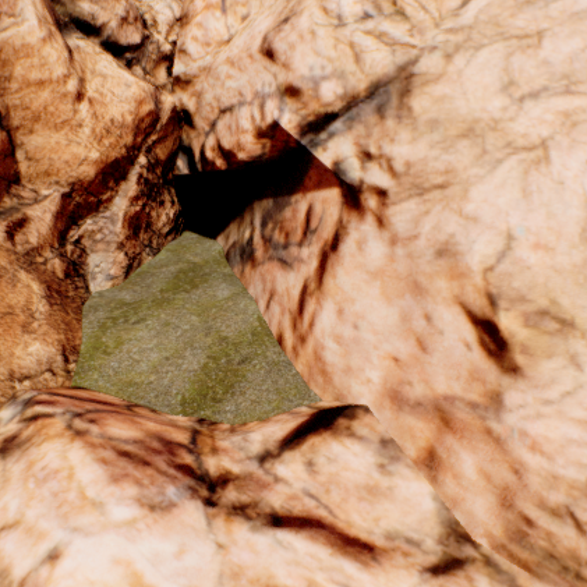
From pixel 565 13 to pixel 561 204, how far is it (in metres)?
4.06

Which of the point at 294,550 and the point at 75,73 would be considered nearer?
the point at 294,550

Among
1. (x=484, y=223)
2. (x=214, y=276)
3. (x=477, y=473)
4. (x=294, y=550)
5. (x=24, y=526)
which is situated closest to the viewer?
(x=24, y=526)

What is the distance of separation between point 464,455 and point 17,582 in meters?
6.55

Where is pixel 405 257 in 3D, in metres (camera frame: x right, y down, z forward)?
(1.95, -0.63, 8.41)

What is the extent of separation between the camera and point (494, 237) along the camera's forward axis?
7.52 meters

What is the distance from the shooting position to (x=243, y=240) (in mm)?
13689

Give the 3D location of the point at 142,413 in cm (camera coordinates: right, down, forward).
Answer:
(-304, 241, 852)

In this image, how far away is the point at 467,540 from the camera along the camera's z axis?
23.0ft

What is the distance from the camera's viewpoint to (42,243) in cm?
1015

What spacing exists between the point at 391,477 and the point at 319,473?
119 cm

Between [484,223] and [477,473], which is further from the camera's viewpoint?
[484,223]

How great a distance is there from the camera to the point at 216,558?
20.0ft

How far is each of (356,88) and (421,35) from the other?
155 centimetres

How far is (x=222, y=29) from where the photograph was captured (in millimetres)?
11890

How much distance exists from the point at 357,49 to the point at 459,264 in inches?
191

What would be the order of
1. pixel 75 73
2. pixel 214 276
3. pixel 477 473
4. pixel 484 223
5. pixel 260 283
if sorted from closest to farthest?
1. pixel 477 473
2. pixel 484 223
3. pixel 75 73
4. pixel 260 283
5. pixel 214 276

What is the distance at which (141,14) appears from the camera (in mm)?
11830

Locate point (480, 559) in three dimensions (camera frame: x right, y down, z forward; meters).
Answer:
(2.74, 3.99, 6.82)

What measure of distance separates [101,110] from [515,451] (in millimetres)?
10507

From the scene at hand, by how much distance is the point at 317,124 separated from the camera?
9863 mm

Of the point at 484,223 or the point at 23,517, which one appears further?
the point at 484,223

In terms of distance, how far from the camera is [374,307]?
28.7 ft
